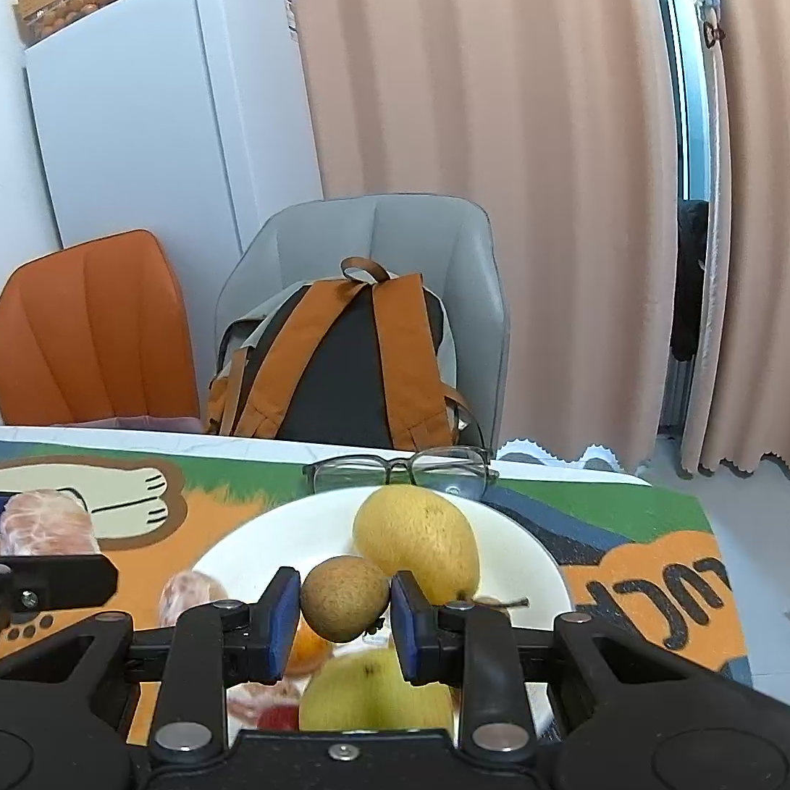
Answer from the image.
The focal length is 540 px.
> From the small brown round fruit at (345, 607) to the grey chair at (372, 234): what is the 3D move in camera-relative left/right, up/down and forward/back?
4.3 centimetres right, then 37.3 centimetres up, then 65.8 centimetres forward
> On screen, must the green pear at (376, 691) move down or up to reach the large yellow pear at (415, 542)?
up
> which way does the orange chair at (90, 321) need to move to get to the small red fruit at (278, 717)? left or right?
right
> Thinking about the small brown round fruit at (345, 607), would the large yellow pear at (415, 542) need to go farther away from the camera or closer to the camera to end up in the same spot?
closer
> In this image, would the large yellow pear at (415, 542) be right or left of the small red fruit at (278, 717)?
right
